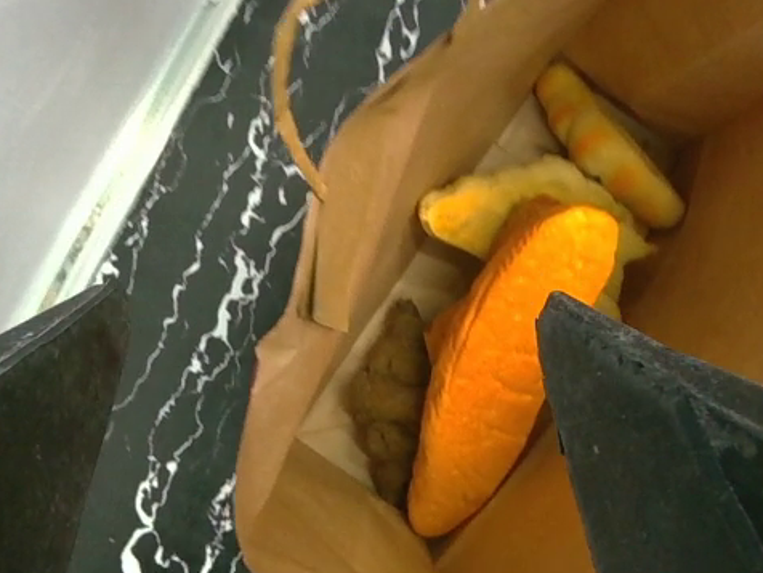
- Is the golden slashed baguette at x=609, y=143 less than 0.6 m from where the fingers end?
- yes
